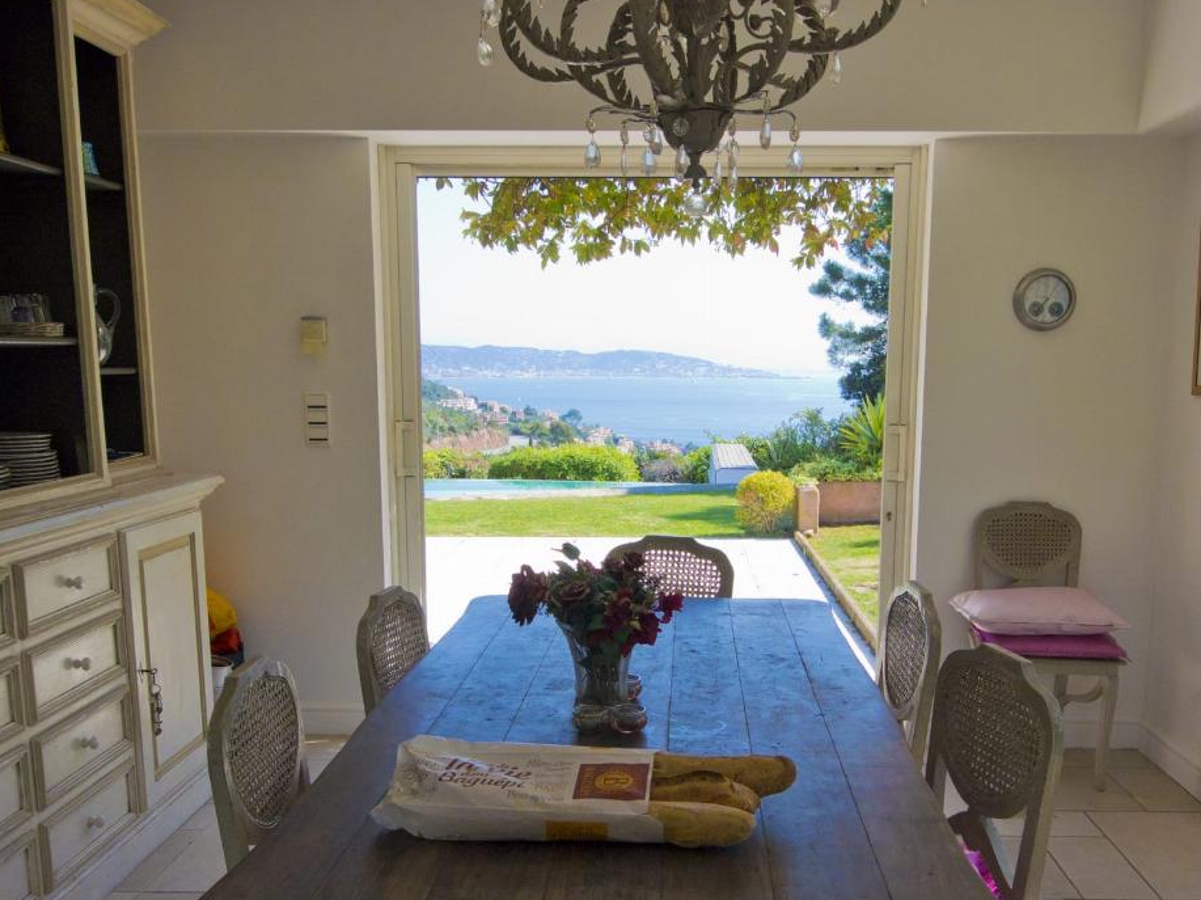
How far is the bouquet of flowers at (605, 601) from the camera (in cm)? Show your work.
Opposite edges: (511, 579), (679, 610)
Physical size ≈ 30.1 cm
Apparent size = √((679 - 511)² + (610 - 579)²) = 171 px
Focal length ≈ 1180 px
Depth = focal length · physical size / apparent size = 1180 · 30.1 / 171 = 207.7 cm
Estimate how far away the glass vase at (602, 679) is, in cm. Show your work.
Opposite edges: (568, 634), (639, 735)
Physical size ≈ 22.5 cm
Apparent size = √((639 - 568)² + (735 - 634)²) = 123 px
Depth = focal length · physical size / apparent size = 1180 · 22.5 / 123 = 215.9 cm
